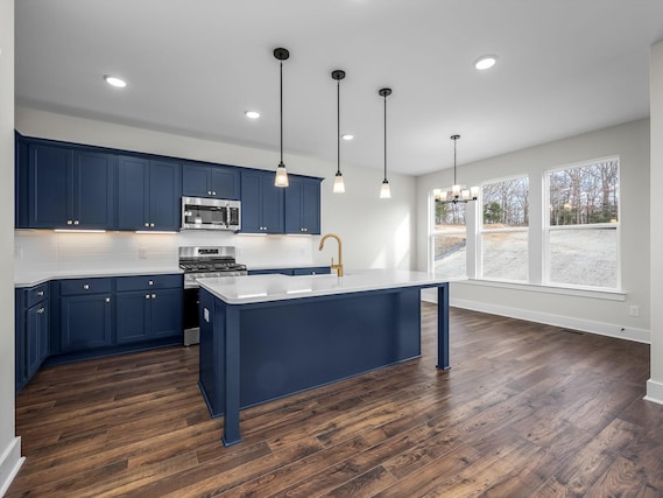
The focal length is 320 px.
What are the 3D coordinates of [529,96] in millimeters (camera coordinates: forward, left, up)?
(3319, -2062, 1590)

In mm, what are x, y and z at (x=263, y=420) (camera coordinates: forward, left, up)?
(2206, 476, -1203)

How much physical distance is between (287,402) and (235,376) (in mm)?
673

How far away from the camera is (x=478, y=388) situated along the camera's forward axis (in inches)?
107

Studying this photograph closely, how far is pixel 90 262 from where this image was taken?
383 cm

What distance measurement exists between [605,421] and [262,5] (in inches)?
144

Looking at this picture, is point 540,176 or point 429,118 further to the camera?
point 540,176

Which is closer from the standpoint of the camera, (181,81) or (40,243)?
(181,81)

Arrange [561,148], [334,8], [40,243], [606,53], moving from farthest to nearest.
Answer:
[561,148] > [40,243] > [606,53] > [334,8]

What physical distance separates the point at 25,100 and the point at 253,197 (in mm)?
2640

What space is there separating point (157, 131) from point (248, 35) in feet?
8.38

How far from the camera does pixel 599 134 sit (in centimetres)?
434

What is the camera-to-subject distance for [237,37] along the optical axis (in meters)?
2.36

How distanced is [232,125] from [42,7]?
2.10m

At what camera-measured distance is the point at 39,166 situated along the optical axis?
329 centimetres

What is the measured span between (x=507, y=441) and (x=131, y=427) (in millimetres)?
2467

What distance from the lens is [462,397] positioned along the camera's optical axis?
2569 millimetres

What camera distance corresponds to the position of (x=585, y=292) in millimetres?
4480

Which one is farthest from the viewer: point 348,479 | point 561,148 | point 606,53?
point 561,148

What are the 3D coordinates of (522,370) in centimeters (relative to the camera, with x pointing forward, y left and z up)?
(311, -187, -119)

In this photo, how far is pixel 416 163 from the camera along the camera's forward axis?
6.01 meters

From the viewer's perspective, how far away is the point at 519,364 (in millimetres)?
3259

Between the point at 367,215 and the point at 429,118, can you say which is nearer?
the point at 429,118
